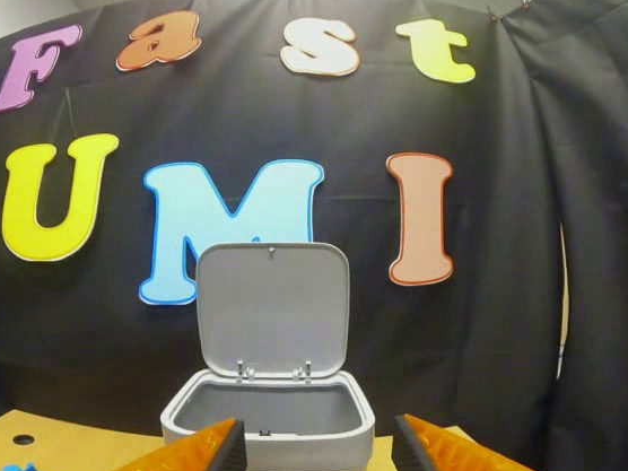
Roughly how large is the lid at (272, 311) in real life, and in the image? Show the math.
Actual size ≈ 18.8 cm
Edge pixels: (197, 311), (348, 311)
Size in the image = 348 - 197 = 151 px
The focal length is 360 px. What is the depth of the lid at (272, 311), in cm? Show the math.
Depth = focal length · actual size / size in the image = 360 · 18.8 / 151 = 44.8 cm
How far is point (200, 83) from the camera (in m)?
0.655
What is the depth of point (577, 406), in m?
0.583
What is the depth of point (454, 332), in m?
0.732
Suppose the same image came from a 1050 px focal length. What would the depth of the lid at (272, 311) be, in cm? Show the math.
Depth = focal length · actual size / size in the image = 1050 · 18.8 / 151 = 130.7 cm
